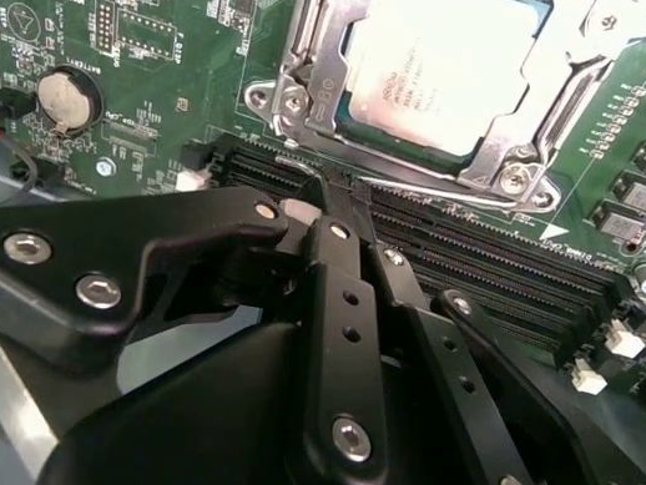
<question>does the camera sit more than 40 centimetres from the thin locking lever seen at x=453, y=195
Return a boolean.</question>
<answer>False</answer>
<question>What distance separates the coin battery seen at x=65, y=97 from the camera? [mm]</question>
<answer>~163 millimetres.</answer>
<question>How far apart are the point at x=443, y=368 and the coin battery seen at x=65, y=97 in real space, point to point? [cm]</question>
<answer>~15.0 centimetres.</answer>
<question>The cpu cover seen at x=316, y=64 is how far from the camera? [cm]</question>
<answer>~13.9 centimetres.</answer>
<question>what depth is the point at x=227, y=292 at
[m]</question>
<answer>~0.109 metres.</answer>
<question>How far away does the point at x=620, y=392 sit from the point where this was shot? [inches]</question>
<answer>~7.6 inches.</answer>
